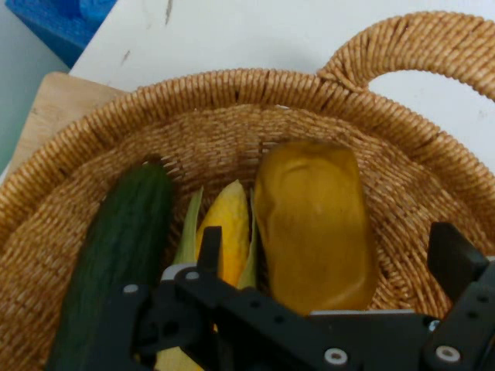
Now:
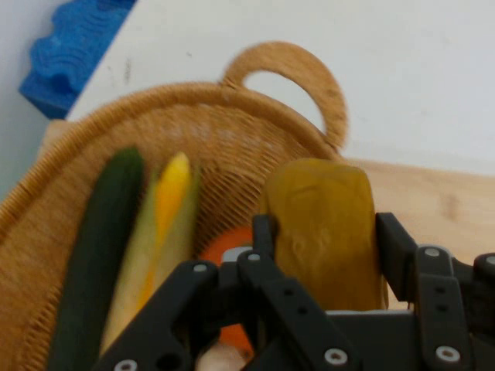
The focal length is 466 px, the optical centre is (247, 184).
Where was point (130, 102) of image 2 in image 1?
[156, 98]
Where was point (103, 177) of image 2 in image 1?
[106, 214]
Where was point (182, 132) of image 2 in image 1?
[237, 144]
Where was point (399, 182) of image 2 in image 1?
out of view
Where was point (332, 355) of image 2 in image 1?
on the gripper
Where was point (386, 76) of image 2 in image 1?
out of view
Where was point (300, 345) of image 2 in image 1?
on the gripper
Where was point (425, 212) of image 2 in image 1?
out of view
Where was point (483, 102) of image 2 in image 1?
out of view
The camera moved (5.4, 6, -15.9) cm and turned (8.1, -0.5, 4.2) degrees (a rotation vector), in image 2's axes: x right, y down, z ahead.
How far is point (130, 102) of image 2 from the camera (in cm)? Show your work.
Match in image 1: (156, 98)
Lens distortion: small
With the camera's turn undone = (156, 98) rotated by (-8.1, 0.5, -4.2) degrees = (158, 171)
Disparity in y = 171 − 102 = 69 px
Pixels from centre = 171 − 184 = -13 px
Depth = (focal length × move down − pixels from centre × move ahead) ÷ disparity = (466 × 6 − (-13) × (-15.9)) ÷ 69 = (2796 − 206.7) ÷ 69 = 2589.3 ÷ 69 = 37.5 cm
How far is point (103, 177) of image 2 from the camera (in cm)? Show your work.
Match in image 1: (106, 214)
Lens distortion: small
With the camera's turn undone = (106, 214) rotated by (-8.1, 0.5, -4.2) degrees = (113, 291)
Disparity in y = 291 − 177 = 114 px
Pixels from centre = 291 − 184 = 107 px
Depth = (focal length × move down − pixels from centre × move ahead) ÷ disparity = (466 × 6 − 107 × (-15.9)) ÷ 114 = (2796 − (-1701.3)) ÷ 114 = 4497.3 ÷ 114 = 39.5 cm
